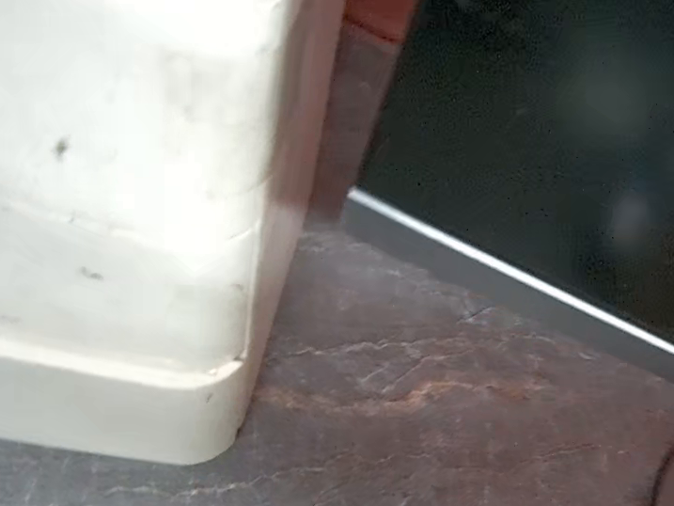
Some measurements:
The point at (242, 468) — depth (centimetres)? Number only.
33.2
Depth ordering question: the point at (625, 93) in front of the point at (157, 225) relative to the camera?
yes
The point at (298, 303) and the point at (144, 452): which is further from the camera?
point at (298, 303)
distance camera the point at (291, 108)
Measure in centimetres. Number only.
23.2
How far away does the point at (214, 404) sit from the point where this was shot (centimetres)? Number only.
29.0
